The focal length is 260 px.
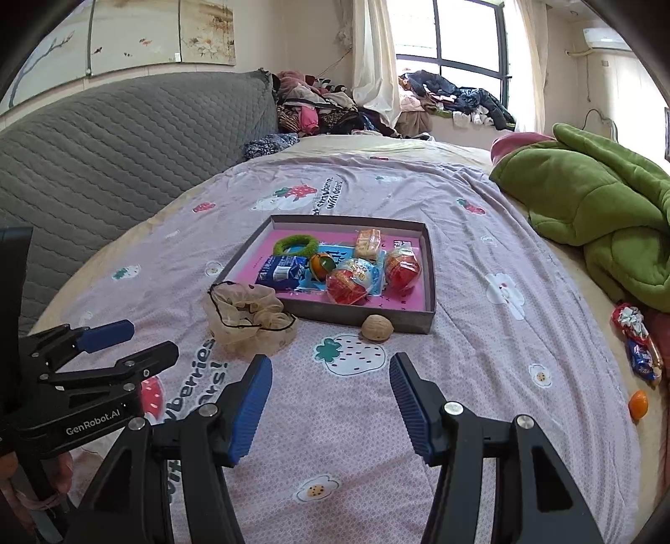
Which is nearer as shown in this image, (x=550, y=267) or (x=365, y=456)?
(x=365, y=456)

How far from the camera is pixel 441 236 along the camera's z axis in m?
0.451

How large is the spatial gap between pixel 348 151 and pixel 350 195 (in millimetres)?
638

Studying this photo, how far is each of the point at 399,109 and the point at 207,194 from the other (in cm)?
213.2

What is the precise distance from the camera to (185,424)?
0.065m

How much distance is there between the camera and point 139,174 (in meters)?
0.629

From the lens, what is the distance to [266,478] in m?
0.167

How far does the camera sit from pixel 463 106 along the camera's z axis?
6.185 ft

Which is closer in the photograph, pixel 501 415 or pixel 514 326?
pixel 501 415

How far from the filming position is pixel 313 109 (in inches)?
60.89

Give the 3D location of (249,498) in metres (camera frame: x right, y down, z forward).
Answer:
(-0.068, 0.169, 0.153)

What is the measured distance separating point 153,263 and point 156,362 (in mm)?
409

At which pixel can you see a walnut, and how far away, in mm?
(377, 327), 272 mm

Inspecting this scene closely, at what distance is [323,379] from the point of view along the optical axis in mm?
246

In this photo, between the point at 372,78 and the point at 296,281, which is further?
the point at 372,78

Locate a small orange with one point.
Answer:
(638, 404)

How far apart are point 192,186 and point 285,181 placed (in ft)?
1.606

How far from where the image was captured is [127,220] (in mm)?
612

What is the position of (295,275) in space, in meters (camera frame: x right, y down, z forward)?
(-0.053, -0.025, 0.363)

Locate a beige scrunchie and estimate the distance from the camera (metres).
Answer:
(246,316), 0.283 metres

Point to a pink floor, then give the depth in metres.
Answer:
(414, 302), 0.325 metres
